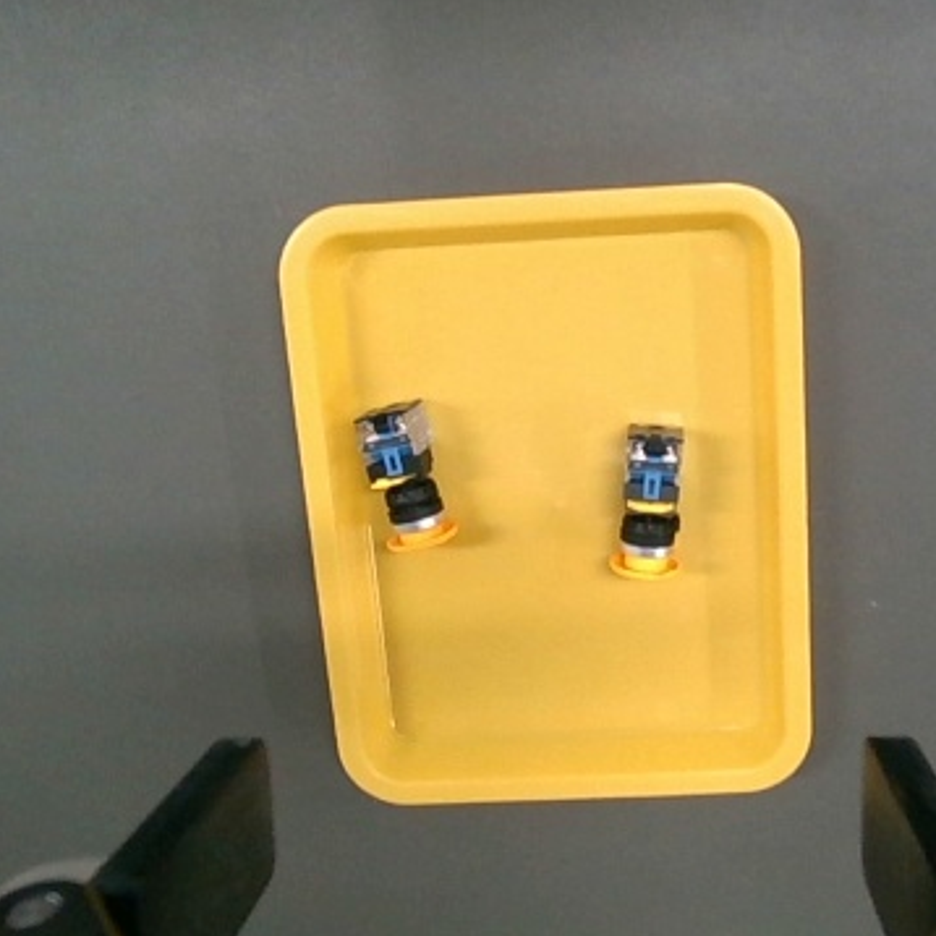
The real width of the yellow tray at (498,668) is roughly twenty-six centimetres.
